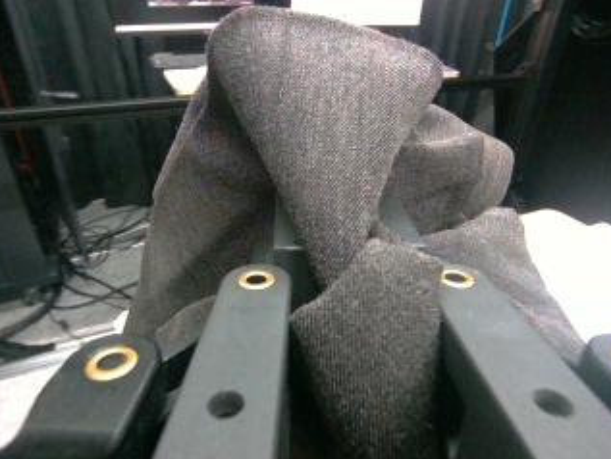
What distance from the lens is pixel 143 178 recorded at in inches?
83.58

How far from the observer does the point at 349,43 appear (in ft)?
0.32

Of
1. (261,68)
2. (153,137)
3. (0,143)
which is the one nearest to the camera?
(261,68)

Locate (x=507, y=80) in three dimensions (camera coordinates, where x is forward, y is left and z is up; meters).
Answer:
(1.382, -0.668, 0.494)

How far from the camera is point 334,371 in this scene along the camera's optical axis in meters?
0.07

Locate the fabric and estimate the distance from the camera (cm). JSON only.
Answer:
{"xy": [345, 182], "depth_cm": 8.8}

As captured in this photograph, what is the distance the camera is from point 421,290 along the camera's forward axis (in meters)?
0.07

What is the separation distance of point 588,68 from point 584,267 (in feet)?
2.97

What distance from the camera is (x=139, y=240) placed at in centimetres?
190.5

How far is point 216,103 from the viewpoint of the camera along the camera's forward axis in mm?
106

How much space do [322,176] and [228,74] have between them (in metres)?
0.03

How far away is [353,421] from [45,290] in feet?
5.83

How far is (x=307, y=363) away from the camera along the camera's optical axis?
7.2 cm

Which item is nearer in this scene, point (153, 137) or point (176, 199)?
point (176, 199)

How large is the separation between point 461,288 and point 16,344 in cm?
158.3

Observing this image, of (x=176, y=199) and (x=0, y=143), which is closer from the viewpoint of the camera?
(x=176, y=199)

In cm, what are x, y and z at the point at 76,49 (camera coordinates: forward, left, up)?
(170.2, 94.6, 74.3)

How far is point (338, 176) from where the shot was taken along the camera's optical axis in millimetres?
88
